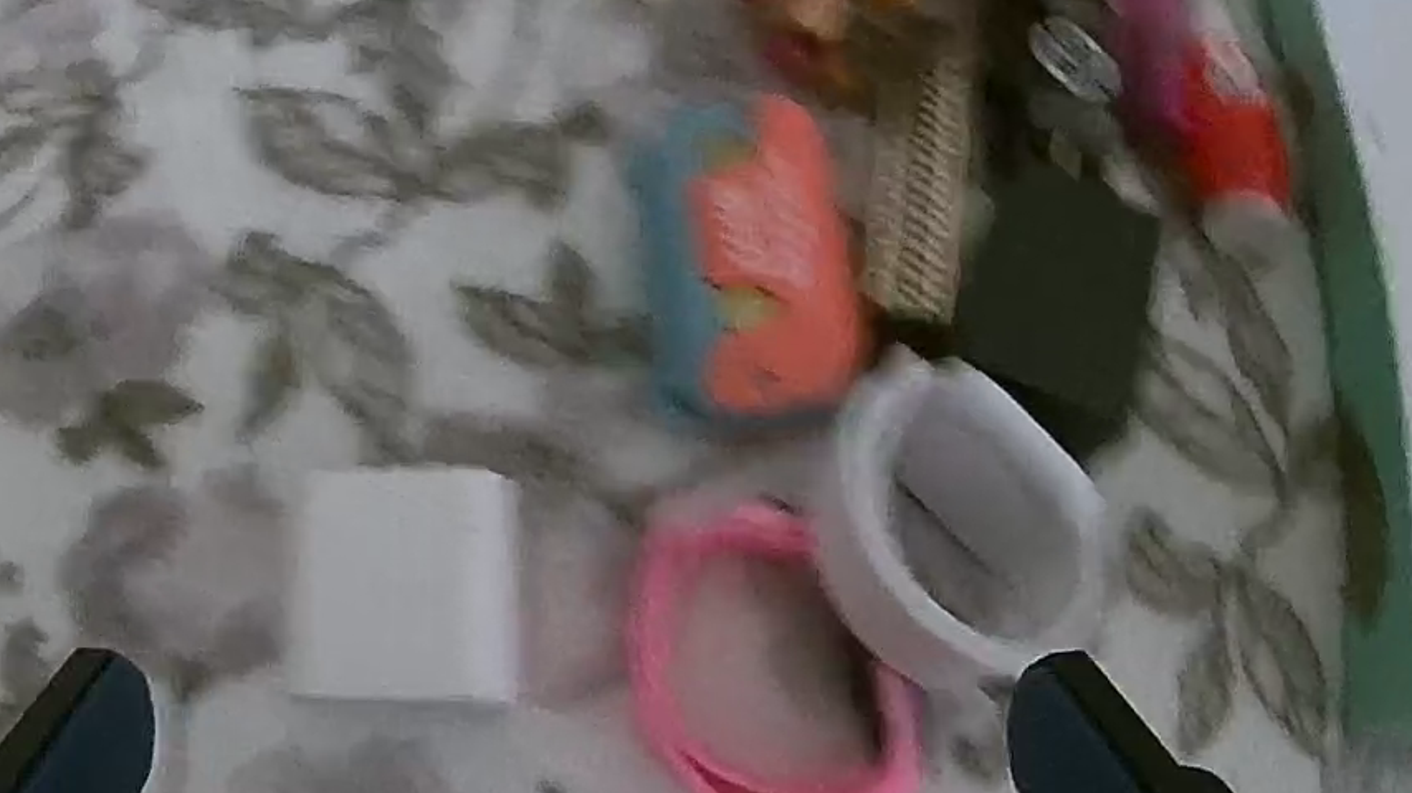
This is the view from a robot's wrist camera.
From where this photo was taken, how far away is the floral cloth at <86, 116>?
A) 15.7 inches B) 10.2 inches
B
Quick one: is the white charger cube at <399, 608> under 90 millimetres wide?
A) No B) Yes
B
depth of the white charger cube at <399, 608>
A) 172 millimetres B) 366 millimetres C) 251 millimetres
A
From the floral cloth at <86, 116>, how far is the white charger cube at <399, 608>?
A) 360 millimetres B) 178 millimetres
B
